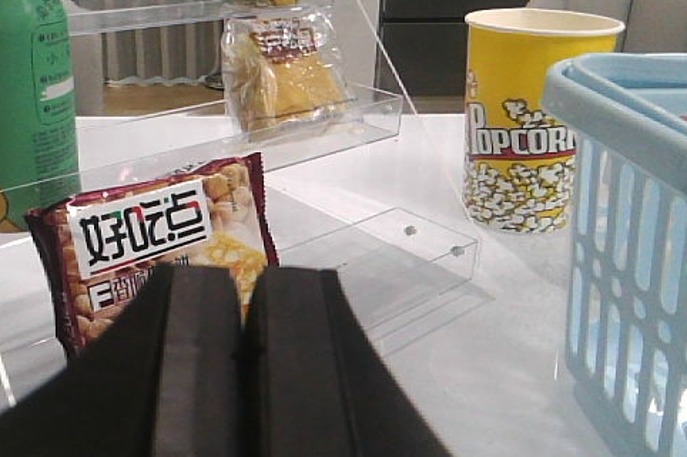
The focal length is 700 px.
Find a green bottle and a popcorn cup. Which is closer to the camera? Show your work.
Green bottle: at (7, 61), depth ≈ 34.9 cm
Popcorn cup: at (529, 120), depth ≈ 55.9 cm
Compare the depths: 34.9 < 55.9
Answer: green bottle
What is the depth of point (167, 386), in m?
0.082
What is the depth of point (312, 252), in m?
0.573
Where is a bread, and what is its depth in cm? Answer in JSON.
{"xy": [284, 77], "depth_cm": 49.7}
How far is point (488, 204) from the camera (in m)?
0.607
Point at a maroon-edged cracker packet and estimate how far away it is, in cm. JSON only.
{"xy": [167, 245], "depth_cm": 37.4}
